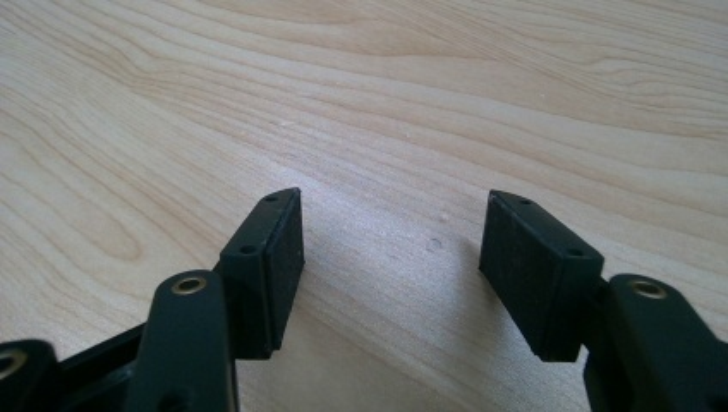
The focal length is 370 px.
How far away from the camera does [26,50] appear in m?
0.153

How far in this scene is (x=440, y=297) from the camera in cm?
10.5

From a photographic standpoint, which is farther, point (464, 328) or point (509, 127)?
point (509, 127)

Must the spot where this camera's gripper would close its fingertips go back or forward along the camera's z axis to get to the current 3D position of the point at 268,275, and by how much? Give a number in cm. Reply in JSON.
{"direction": "back", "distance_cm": 4.4}

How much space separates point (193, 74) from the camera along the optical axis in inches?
5.78

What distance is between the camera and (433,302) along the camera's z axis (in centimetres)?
10.4

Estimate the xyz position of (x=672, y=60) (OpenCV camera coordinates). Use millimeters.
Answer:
(127, -60, 152)

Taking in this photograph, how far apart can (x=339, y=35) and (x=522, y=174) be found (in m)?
0.095

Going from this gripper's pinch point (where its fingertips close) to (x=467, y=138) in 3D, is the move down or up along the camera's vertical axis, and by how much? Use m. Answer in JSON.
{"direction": "up", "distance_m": 0.030}

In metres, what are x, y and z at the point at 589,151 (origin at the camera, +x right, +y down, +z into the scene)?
(0.079, -0.019, 0.130)

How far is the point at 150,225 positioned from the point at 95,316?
29 mm

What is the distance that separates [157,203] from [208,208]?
0.017 m

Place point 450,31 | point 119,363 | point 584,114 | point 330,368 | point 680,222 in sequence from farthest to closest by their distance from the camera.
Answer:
point 450,31 > point 584,114 > point 680,222 > point 330,368 > point 119,363

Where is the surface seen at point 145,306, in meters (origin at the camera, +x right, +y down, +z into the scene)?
(-0.061, 0.028, 0.104)

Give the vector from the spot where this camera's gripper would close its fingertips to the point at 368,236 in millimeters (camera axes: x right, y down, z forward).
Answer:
(-7, 3, 1)

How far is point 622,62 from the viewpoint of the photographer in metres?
0.152

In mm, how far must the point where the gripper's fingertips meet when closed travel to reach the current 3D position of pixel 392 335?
31

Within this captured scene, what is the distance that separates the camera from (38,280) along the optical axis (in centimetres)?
10.7

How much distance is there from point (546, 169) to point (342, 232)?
0.073m

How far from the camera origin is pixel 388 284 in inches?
4.21

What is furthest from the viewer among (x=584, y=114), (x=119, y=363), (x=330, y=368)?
(x=584, y=114)

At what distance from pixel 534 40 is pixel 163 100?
153 mm

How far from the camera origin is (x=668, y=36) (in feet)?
0.525

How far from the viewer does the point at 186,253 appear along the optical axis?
11.1 centimetres

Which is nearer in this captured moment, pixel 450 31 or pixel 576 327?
pixel 576 327

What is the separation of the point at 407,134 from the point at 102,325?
0.109 metres
